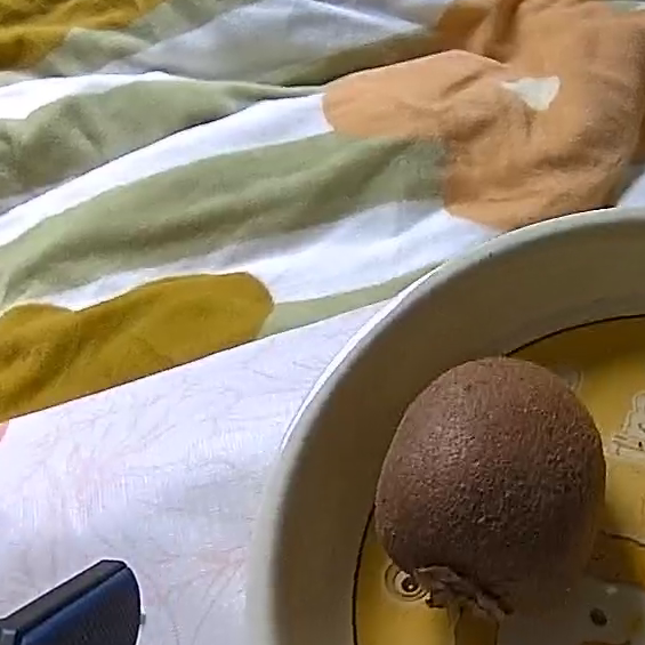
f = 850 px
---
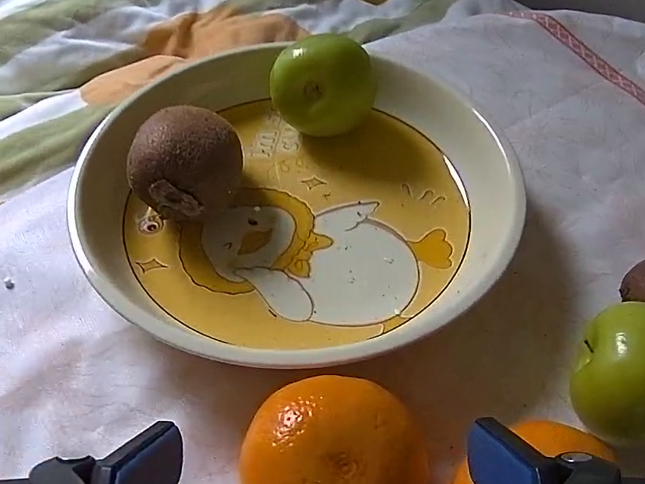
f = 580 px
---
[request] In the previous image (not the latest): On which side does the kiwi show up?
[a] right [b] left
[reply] [a] right
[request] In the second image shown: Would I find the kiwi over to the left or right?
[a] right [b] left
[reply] [b] left
